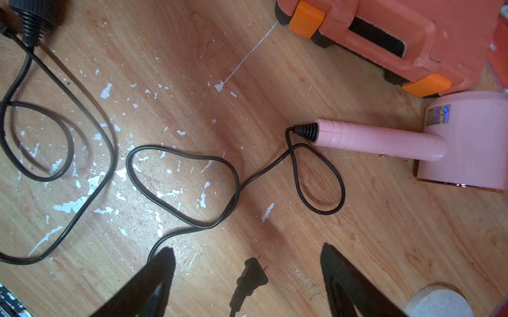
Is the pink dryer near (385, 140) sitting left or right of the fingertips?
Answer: Right.
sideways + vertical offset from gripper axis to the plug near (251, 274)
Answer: Right 0.3 centimetres, down 15.1 centimetres.
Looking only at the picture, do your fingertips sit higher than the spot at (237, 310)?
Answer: Yes.
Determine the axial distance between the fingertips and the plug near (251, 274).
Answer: 8.3 centimetres.
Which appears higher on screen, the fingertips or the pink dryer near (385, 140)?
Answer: The pink dryer near (385, 140).
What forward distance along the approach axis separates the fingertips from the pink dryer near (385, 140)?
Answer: 15.1 centimetres.
